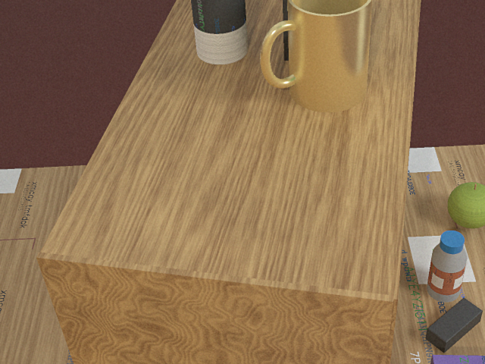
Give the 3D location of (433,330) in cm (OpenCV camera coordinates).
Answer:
(24.2, 18.8, 96.6)

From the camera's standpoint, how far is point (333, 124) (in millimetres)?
775

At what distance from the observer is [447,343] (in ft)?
3.14

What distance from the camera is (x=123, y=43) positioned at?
9.580 ft

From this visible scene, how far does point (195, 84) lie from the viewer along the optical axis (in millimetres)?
842

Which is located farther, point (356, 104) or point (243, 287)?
point (356, 104)

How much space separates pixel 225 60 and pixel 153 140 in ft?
0.49

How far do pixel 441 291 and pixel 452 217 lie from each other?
0.14 m

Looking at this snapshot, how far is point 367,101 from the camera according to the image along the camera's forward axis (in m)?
0.80

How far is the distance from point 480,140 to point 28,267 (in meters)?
1.66

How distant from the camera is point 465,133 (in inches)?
94.55

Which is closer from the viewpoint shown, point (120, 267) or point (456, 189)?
point (120, 267)

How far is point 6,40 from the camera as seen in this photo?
2.99m

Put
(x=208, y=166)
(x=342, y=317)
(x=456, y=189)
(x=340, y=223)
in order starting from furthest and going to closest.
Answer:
(x=456, y=189)
(x=208, y=166)
(x=340, y=223)
(x=342, y=317)

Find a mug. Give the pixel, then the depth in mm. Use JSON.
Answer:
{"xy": [323, 53], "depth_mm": 743}

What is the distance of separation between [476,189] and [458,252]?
156mm

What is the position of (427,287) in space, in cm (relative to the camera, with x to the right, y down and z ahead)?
(25.2, 14.3, 103.9)

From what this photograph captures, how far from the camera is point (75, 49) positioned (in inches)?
114.47
